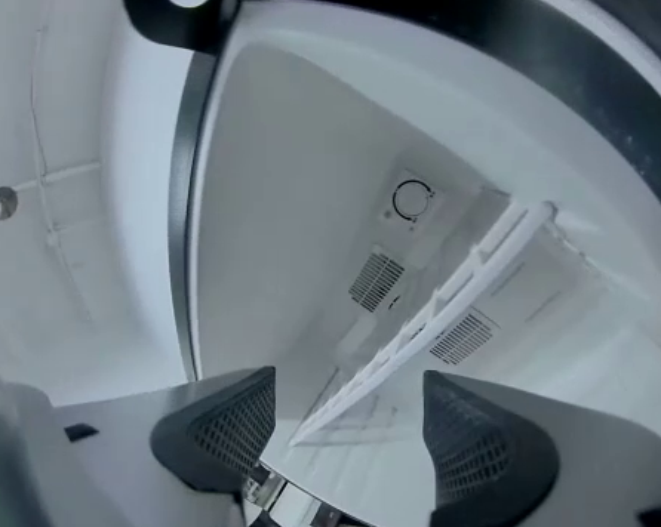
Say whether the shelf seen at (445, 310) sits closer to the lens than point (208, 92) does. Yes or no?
No

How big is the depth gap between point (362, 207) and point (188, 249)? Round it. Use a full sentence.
The front-to-back separation from point (188, 249) back to point (362, 207) is 15 cm.

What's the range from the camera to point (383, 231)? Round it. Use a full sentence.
From the lens, point (383, 231) is about 26 cm away.

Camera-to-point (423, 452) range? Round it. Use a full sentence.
The camera's distance to point (423, 452) comes out to 28 cm.

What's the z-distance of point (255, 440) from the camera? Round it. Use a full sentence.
Along the camera's viewing axis, point (255, 440) is 8 cm out.

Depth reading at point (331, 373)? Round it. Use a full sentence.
Point (331, 373) appears at a camera distance of 36 cm.

